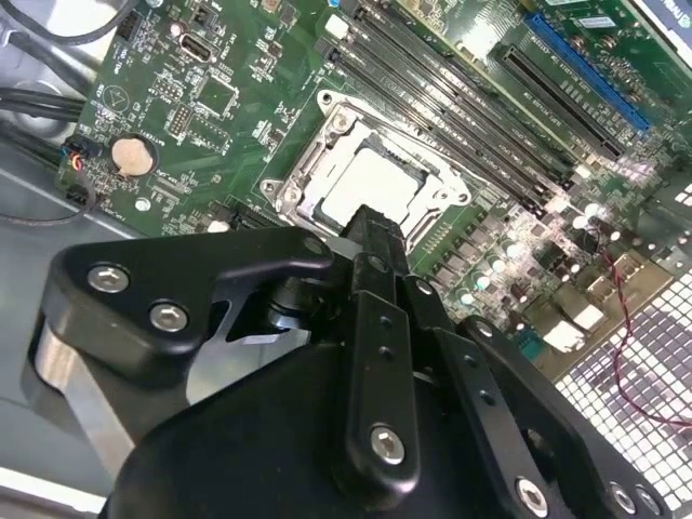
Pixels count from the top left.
By my estimate, the cpu at [368, 186] is 232 millimeters from the camera.
A straight line from pixel [457, 303] to pixel [313, 399] would be 222 millimeters long.
Pixel [295, 391] lies at roughly 75 millimeters from the camera.
Of pixel [453, 316] and pixel [313, 399], the camera is closer to pixel [313, 399].
Pixel [526, 87] lies at roughly 220 millimeters from the camera.
Between pixel [351, 36] and pixel [457, 303], the one that comes first in depth is pixel [351, 36].
